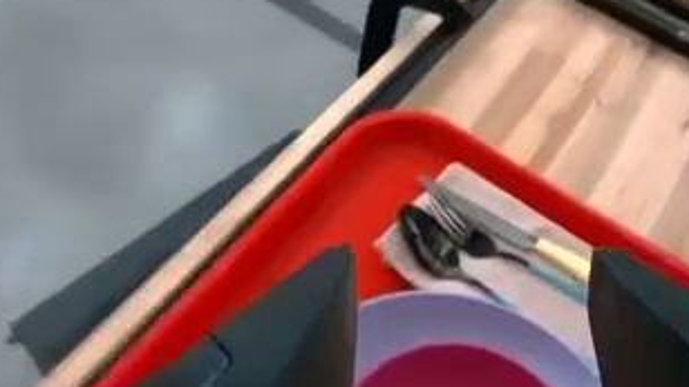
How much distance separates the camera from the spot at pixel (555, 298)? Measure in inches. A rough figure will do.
Approximately 21 inches.
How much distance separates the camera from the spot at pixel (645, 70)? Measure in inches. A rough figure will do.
Approximately 28 inches.
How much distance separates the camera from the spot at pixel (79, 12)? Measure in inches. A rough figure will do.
Approximately 73 inches.
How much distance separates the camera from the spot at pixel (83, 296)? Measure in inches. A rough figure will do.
Approximately 35 inches.
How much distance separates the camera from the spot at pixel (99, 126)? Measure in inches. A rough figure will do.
Approximately 66 inches.
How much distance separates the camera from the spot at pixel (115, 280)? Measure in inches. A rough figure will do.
Approximately 36 inches.
